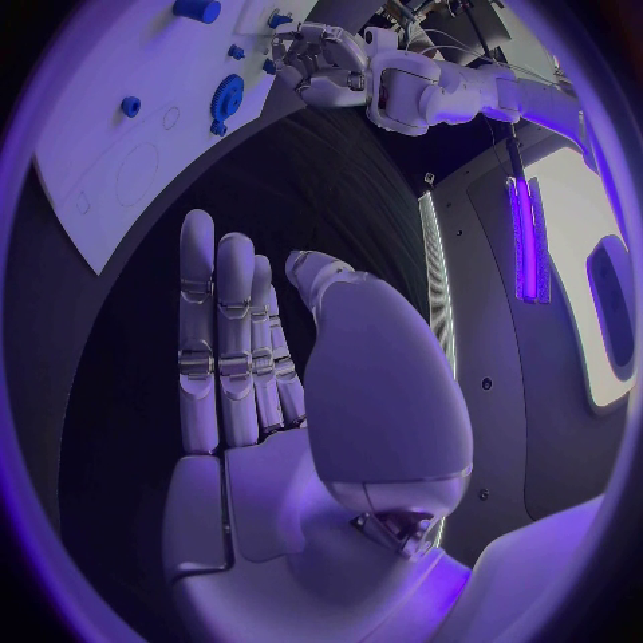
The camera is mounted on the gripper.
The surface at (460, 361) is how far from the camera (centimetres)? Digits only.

113.0

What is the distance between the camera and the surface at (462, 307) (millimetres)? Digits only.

1255

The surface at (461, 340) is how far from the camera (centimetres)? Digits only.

117.7

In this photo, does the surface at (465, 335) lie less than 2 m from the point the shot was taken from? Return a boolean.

true

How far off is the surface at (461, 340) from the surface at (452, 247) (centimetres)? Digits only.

88.2

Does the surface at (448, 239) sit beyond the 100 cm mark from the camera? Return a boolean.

true

